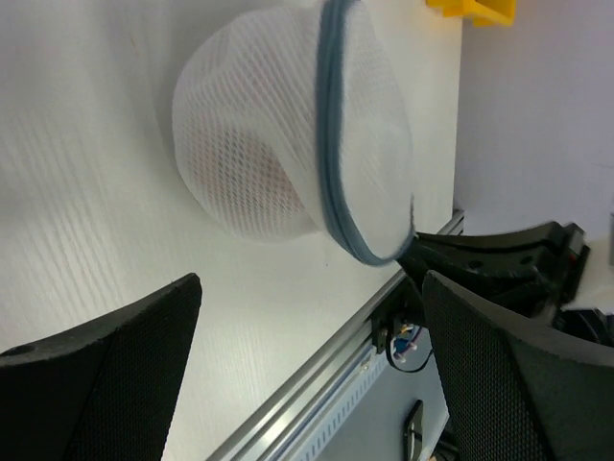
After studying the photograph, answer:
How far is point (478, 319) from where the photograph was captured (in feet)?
0.318

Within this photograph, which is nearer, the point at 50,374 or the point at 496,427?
the point at 50,374

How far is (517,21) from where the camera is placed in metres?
0.626

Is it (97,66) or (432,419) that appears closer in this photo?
(97,66)

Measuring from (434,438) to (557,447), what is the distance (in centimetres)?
100.6

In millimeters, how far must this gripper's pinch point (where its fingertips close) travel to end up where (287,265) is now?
197

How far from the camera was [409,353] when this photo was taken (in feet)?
2.170

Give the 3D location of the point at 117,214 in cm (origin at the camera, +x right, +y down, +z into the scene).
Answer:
(-11.1, -1.0, 21.2)

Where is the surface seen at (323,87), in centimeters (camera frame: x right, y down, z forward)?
(0.5, -6.0, 15.5)

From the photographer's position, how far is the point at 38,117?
0.175m

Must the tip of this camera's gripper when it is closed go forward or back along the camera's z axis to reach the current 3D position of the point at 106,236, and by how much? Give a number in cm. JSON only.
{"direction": "forward", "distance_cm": 6.0}

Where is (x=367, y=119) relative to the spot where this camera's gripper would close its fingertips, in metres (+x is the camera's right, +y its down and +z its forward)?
(0.028, -0.073, 0.032)

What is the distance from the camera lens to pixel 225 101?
0.581 feet

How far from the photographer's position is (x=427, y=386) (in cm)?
79.5

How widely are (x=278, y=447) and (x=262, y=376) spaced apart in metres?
0.095

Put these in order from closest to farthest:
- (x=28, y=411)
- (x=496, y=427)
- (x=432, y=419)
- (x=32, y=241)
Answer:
(x=28, y=411) → (x=496, y=427) → (x=32, y=241) → (x=432, y=419)

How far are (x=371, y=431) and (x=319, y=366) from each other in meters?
0.241

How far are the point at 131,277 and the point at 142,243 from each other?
0.021 meters

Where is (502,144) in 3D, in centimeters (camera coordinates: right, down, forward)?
(36.0, -16.6, 70.8)

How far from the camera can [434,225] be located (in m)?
0.665

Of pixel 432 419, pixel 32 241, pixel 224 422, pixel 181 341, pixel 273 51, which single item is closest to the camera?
pixel 181 341

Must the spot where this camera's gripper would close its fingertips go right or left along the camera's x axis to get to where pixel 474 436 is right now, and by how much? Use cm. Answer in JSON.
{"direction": "right", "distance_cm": 4.5}

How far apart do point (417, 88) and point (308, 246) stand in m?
0.294

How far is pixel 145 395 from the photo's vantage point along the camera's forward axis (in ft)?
0.329

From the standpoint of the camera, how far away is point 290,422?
393 mm

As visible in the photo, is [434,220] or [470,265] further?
[434,220]

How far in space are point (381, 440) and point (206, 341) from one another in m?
0.478
